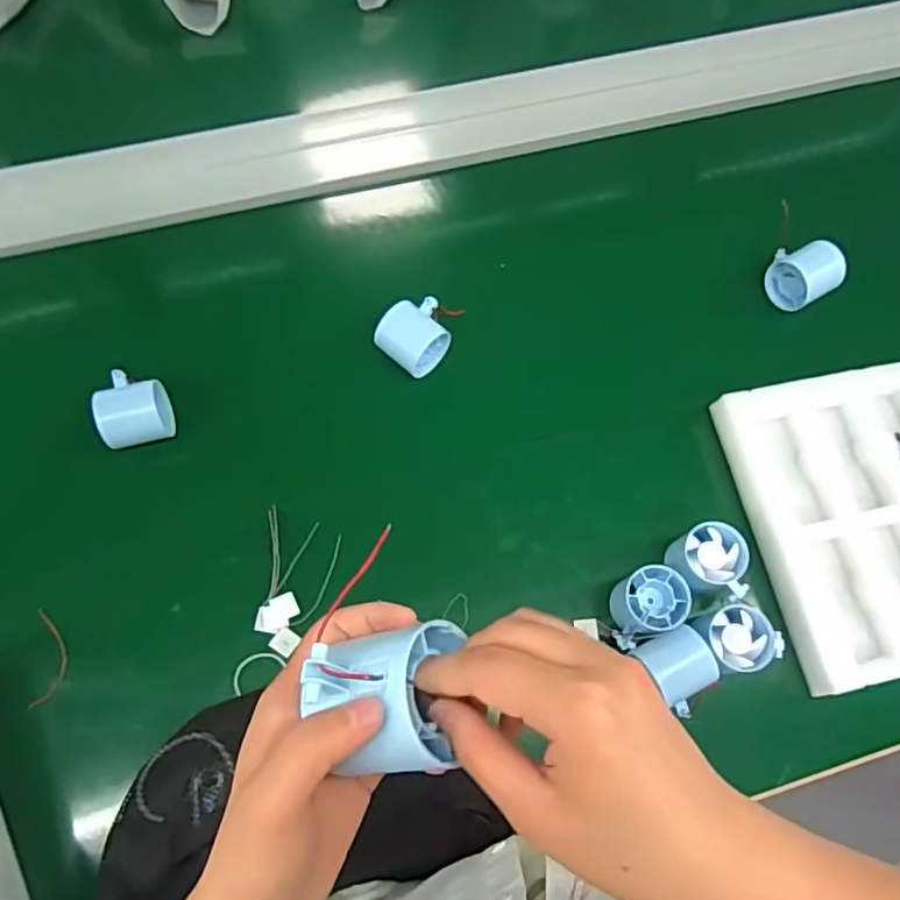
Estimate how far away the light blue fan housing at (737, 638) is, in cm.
56.3
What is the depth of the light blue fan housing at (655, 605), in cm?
57.1
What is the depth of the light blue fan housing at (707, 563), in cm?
58.5
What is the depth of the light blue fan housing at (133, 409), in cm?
60.3
